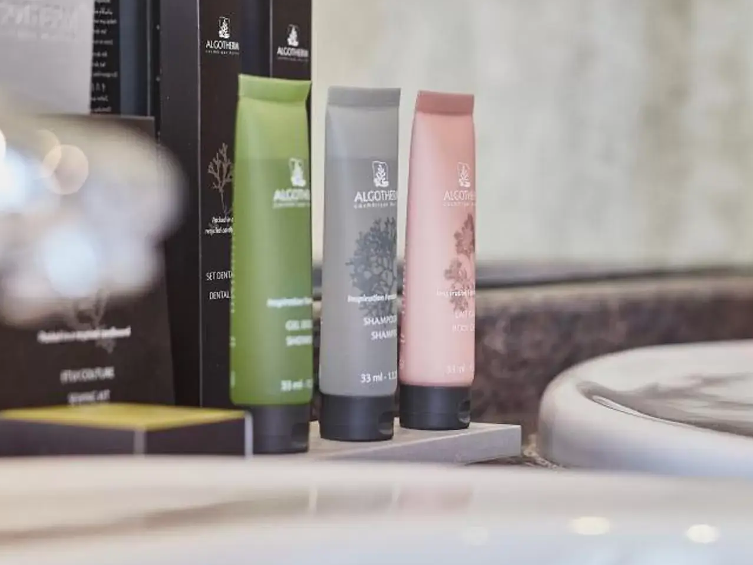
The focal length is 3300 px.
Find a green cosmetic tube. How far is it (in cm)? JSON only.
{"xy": [271, 265], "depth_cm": 108.2}
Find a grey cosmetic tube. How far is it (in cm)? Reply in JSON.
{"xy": [357, 266], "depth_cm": 111.0}
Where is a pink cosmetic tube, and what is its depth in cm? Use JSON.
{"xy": [438, 268], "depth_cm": 113.8}
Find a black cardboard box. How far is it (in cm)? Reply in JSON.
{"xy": [200, 109], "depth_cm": 110.2}
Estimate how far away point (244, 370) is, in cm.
108.1
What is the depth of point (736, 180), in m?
1.64
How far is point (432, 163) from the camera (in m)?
1.15
